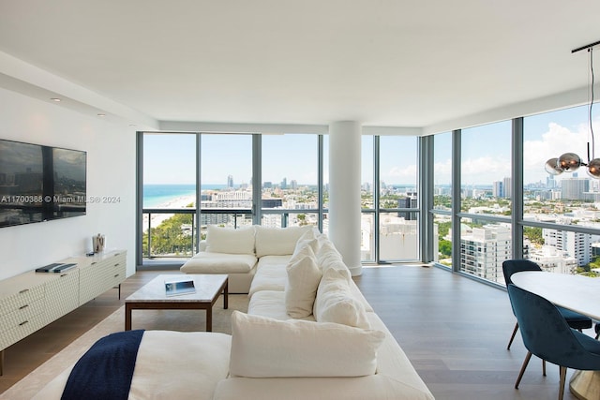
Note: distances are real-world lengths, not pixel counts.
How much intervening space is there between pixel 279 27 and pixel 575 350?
2785mm

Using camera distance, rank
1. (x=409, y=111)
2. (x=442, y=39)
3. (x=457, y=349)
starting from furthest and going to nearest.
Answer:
(x=409, y=111) > (x=457, y=349) > (x=442, y=39)

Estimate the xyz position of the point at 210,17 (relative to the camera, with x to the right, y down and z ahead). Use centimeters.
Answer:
(-56, -115, 217)

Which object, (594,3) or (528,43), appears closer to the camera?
(594,3)

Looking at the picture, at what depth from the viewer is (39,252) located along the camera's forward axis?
145 inches

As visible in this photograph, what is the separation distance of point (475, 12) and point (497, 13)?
139 mm

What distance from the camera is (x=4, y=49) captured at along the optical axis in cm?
267

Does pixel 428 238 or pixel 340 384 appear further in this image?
pixel 428 238

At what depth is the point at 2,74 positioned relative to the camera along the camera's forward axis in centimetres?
277

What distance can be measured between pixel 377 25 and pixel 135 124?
163 inches

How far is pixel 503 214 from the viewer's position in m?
5.12

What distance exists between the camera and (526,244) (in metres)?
4.77

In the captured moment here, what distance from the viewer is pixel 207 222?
634 centimetres

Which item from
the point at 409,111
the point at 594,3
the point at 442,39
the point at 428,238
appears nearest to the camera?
the point at 594,3

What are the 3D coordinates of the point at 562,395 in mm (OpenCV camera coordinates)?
(1756, 1309, 2305)

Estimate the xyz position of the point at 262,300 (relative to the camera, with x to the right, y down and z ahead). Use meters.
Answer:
(-0.34, 0.91, 3.14)

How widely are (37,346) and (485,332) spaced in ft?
14.3

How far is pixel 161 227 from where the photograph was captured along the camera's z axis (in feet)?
20.6

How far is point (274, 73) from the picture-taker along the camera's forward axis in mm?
3271

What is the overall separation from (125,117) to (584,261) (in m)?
6.04

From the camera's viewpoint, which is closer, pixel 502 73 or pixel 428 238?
pixel 502 73

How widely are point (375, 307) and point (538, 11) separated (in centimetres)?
333

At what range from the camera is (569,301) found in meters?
2.33
